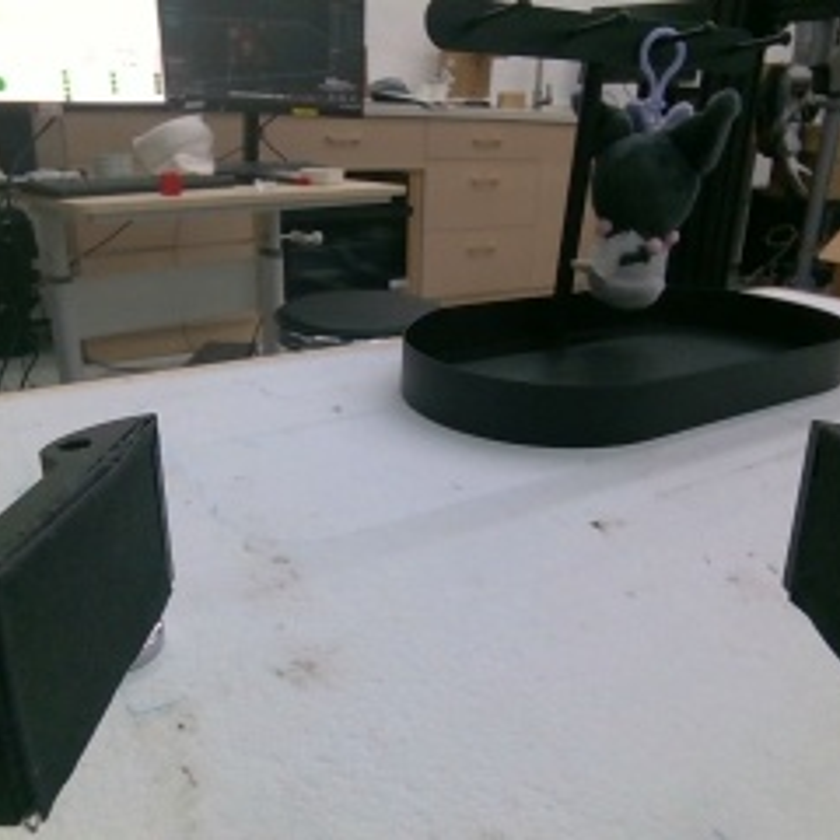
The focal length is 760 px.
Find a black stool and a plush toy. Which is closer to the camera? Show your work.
Black stool: at (327, 320), depth ≈ 131.5 cm
Plush toy: at (656, 155), depth ≈ 43.2 cm
Depths: 43.2 < 131.5
Closer to the camera: plush toy
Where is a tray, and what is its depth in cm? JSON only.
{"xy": [579, 390], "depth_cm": 33.2}
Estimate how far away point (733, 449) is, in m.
0.343
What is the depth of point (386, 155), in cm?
274.1
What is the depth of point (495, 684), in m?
0.195
